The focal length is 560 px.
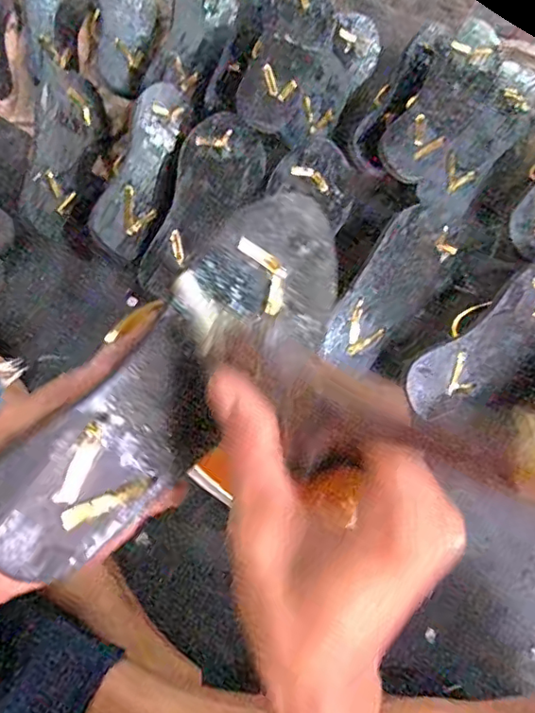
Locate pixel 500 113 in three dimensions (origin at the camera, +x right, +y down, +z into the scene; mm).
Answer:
(296, -309, 709)

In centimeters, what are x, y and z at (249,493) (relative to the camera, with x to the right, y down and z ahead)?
(-0.7, 5.5, 22.3)

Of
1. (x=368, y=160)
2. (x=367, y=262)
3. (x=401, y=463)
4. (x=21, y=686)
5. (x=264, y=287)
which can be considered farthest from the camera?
(x=368, y=160)

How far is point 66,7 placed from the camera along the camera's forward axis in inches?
31.18

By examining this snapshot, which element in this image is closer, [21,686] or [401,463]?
[401,463]

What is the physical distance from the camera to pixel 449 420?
0.560 meters

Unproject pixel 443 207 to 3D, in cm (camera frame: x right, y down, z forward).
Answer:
(21.1, -17.9, 66.8)

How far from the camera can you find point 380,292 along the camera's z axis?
0.605m

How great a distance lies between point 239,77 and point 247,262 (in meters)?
0.521

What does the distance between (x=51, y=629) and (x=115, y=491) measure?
225 mm

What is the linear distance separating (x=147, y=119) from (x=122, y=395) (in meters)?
0.528

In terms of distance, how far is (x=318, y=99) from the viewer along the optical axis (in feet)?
2.382

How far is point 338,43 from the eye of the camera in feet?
2.454

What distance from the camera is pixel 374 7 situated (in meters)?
0.845

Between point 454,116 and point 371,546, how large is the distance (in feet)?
2.093

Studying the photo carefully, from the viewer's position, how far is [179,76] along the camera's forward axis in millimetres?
751

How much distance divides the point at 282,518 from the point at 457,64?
669mm

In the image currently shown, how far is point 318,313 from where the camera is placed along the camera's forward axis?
33.3cm

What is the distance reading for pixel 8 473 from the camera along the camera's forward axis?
0.244 metres

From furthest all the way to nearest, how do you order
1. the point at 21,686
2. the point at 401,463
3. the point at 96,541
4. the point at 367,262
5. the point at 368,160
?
the point at 368,160
the point at 367,262
the point at 21,686
the point at 96,541
the point at 401,463

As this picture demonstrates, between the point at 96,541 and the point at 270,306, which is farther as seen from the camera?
the point at 270,306

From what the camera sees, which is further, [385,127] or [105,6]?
[105,6]

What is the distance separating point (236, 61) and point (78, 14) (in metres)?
0.272
